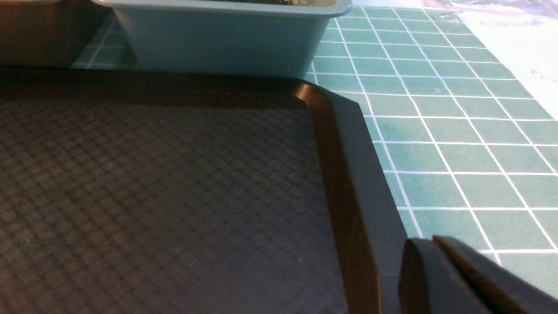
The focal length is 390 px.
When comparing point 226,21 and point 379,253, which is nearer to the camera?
point 379,253

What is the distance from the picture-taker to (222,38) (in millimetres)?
359

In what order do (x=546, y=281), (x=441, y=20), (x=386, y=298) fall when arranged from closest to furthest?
(x=386, y=298) → (x=546, y=281) → (x=441, y=20)

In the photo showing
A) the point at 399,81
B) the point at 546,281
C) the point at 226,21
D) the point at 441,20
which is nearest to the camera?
the point at 546,281

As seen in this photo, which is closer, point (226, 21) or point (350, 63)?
point (226, 21)

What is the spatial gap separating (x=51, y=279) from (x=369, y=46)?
1.388 feet

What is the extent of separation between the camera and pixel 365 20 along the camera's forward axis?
0.56 m

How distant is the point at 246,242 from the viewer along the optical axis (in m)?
0.27

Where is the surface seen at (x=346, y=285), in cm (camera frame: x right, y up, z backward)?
(3.7, -7.5, -24.6)

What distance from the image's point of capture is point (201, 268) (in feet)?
0.81

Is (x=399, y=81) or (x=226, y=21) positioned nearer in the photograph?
(x=226, y=21)

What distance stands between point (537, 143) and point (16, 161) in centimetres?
45.3

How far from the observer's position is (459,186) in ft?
1.07

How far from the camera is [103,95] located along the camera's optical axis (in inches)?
14.65

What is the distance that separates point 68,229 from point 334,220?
0.583ft

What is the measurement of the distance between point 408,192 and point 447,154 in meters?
0.07

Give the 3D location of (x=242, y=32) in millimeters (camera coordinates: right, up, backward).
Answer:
(-40, 117, -354)

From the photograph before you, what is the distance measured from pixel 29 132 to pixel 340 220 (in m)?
0.26

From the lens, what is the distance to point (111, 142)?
32.4 cm

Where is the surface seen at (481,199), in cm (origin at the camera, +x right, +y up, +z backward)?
(15.6, -2.8, -31.9)

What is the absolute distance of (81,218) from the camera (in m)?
0.27

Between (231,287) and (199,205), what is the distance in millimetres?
70

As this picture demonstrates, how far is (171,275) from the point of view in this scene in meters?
0.24
